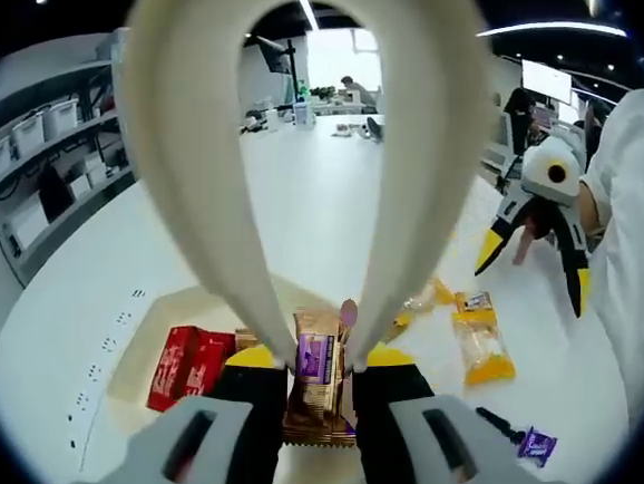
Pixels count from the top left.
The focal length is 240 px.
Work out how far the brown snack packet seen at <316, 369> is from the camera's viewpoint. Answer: That's 9.1 centimeters.
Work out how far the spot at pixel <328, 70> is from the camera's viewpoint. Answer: That's 343.2 centimeters.
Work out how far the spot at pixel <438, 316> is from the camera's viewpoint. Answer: That's 18.8 centimeters.
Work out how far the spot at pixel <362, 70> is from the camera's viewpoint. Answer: That's 335.3 centimeters.
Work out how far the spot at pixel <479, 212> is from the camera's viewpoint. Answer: That's 32.9 centimeters.
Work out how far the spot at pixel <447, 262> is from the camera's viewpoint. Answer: That's 24.5 centimeters.
